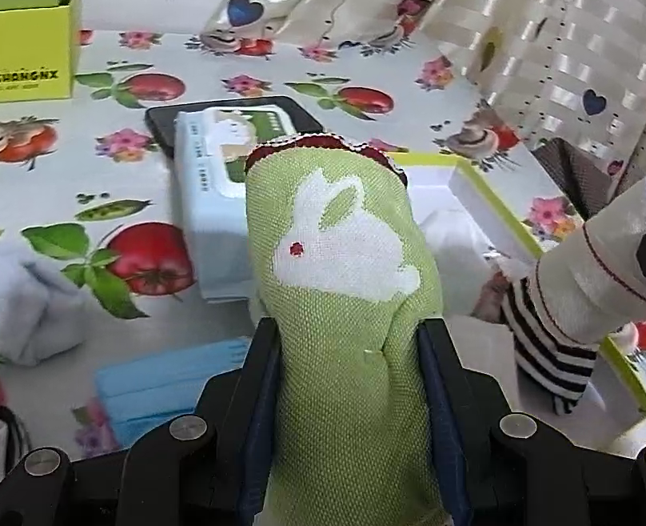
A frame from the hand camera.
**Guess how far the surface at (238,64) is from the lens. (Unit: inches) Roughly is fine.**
Depth: 22 inches.

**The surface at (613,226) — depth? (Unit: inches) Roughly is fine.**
It's 6 inches away.

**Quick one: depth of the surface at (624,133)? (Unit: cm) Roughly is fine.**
Around 79 centimeters.

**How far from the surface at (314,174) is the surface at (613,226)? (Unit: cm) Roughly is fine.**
My estimate is 11 centimeters.

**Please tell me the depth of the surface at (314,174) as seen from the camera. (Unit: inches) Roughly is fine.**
Close to 5 inches.

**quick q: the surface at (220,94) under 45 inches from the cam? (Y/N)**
Y.

